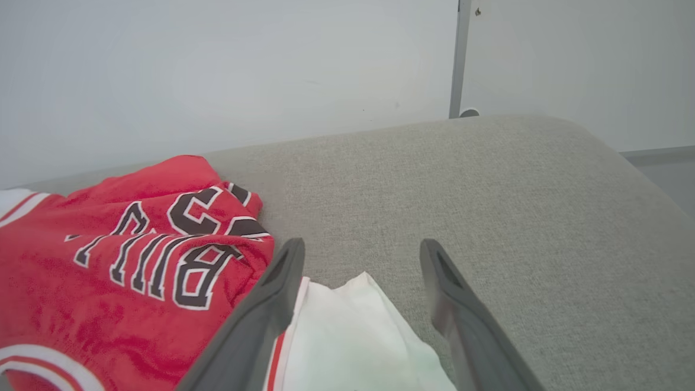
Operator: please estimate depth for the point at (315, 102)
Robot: 54.3 cm
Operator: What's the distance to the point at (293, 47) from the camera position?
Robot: 48.1 cm
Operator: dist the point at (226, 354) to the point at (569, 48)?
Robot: 69.5 cm
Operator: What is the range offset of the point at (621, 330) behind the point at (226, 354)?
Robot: 11.1 cm
